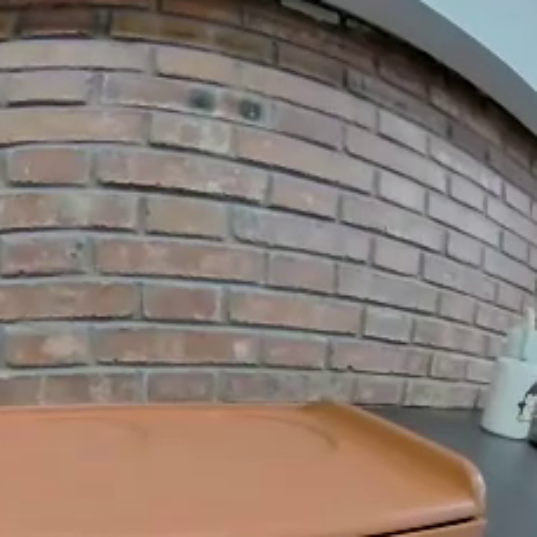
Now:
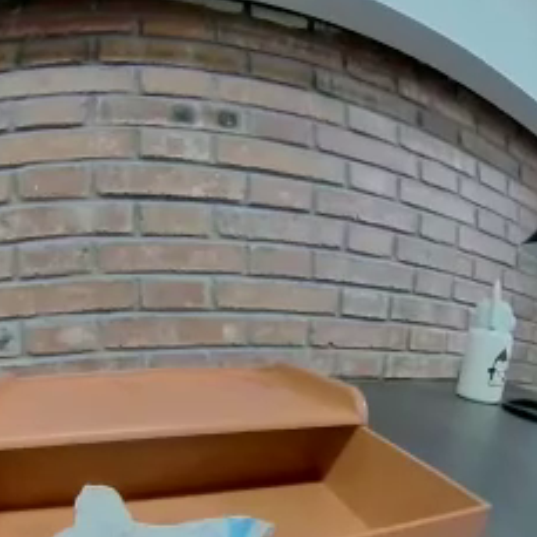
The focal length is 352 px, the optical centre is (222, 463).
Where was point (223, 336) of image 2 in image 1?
[234, 354]
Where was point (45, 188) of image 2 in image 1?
[37, 172]
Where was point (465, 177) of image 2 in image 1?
[491, 195]
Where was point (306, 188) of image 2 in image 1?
[331, 194]
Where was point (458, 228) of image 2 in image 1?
[483, 249]
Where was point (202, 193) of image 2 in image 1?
[219, 189]
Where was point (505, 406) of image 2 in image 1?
[532, 443]
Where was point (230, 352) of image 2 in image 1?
[241, 373]
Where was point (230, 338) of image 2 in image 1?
[242, 357]
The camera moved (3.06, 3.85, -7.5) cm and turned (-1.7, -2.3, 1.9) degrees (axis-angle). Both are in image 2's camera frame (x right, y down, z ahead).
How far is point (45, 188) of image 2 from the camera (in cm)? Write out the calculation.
Match in image 1: (37, 172)
Lens distortion: too large to triangulate
Estimated depth ≈ 42.2 cm
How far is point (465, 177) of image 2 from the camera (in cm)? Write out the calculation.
Match in image 1: (491, 195)
Lens distortion: too large to triangulate
Estimated depth ≈ 57.5 cm
